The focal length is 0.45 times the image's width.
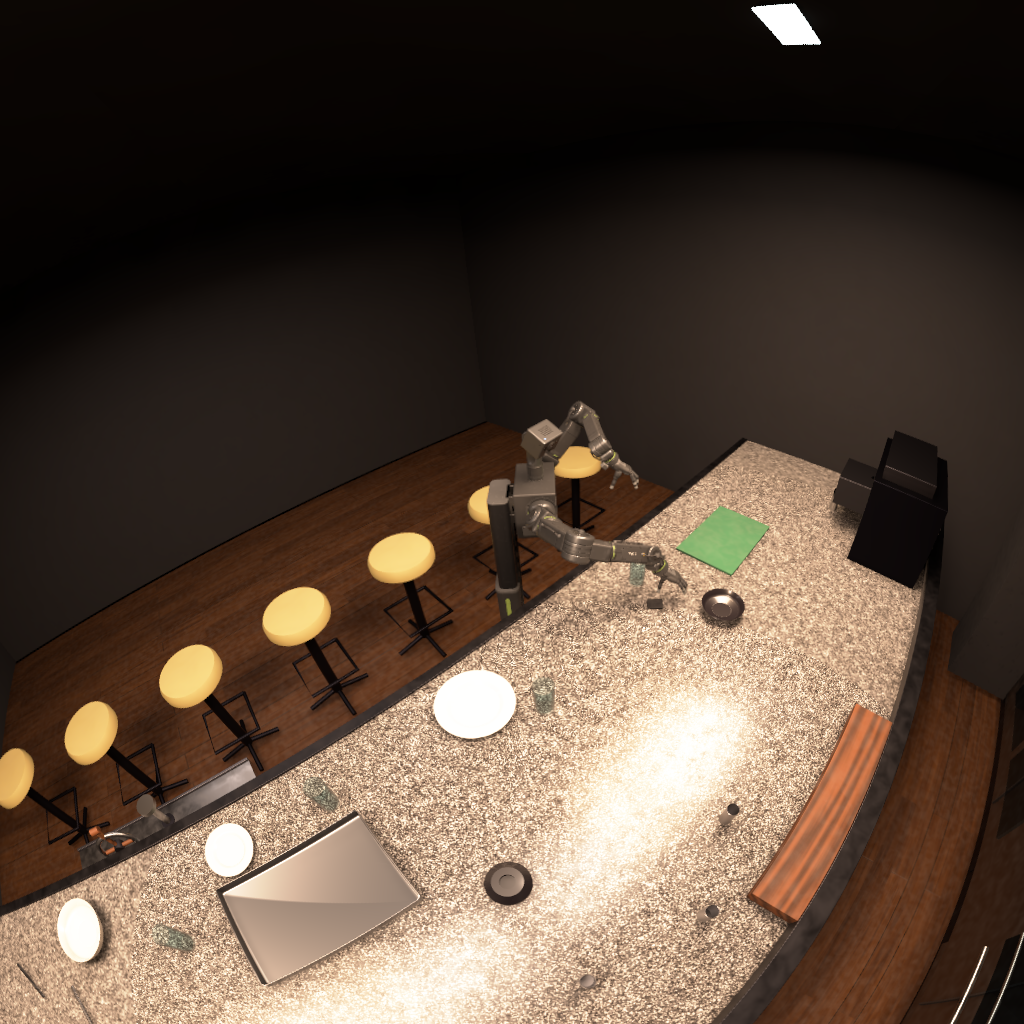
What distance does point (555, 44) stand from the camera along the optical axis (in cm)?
123.3

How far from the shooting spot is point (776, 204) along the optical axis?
7.532 ft

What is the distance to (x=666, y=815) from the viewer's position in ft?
3.196

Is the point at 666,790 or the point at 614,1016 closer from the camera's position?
the point at 614,1016

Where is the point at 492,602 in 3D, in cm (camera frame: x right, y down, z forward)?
(-14.0, 65.2, 325.0)

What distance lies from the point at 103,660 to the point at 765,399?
609.1 centimetres

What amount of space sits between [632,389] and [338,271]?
3.220 m

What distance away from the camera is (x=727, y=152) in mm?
2322

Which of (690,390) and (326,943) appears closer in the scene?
(326,943)

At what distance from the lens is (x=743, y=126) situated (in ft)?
6.930

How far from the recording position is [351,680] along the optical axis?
2660 millimetres

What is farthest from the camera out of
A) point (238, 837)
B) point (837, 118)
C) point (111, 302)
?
point (111, 302)

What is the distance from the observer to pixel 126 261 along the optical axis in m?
2.582

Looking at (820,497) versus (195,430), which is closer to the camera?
(820,497)

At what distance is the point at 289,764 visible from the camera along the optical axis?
116.1cm

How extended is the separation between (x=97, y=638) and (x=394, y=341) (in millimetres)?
4527

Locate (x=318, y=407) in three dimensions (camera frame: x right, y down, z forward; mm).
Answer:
(-2073, -1119, 4518)

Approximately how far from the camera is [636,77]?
5.201 ft

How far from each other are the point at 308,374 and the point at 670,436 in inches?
144.38

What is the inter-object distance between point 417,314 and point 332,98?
3379mm

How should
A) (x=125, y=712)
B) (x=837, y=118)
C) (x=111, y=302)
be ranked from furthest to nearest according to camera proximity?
1. (x=111, y=302)
2. (x=125, y=712)
3. (x=837, y=118)

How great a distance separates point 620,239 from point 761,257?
1.286 meters

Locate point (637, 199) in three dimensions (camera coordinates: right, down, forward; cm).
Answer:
(103.7, -258.3, 307.3)
